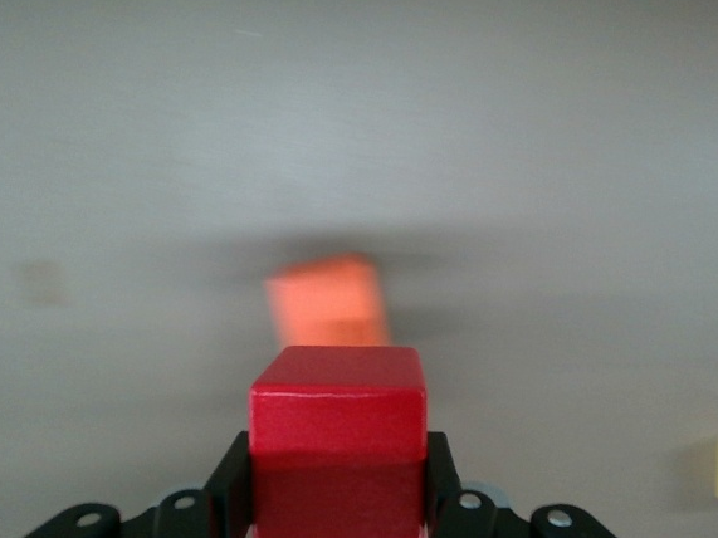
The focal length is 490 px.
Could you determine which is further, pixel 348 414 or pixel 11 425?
pixel 11 425

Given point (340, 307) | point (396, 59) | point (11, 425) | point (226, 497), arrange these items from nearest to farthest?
1. point (226, 497)
2. point (340, 307)
3. point (396, 59)
4. point (11, 425)

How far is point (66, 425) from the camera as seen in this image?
316 millimetres

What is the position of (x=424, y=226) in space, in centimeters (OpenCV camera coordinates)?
(4.1, -2.6, 30.6)

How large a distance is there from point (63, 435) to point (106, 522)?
258 millimetres

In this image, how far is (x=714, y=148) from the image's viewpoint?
30.8cm

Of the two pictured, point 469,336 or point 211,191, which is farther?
point 469,336

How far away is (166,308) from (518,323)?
0.746 ft

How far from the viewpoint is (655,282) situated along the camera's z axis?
0.322m

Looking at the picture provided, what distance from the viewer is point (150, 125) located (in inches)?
11.27

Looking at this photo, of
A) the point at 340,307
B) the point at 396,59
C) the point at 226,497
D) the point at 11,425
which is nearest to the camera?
the point at 226,497

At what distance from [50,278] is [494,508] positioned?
29.3cm

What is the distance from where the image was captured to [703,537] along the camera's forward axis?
1.184ft

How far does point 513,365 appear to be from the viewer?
32.7cm

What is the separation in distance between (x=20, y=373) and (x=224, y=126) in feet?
0.662

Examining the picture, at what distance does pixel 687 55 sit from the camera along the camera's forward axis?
296 millimetres

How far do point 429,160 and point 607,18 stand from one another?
0.137 meters

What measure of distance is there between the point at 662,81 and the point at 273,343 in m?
0.296

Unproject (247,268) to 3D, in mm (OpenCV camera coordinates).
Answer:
(-69, 0, 304)

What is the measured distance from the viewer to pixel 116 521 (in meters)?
0.107

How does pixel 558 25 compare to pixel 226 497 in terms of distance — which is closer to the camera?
pixel 226 497

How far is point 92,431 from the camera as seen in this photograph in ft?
1.043

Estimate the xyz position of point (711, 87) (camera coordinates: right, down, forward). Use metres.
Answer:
(0.223, -0.115, 0.301)
